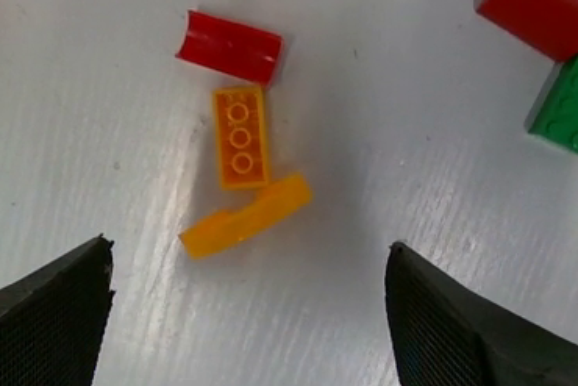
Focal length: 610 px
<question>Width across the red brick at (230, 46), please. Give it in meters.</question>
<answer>0.016 m.</answer>
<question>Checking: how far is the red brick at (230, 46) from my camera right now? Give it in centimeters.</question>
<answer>19.1 cm.</answer>
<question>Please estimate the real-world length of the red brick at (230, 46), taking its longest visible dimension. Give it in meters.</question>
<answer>0.032 m.</answer>
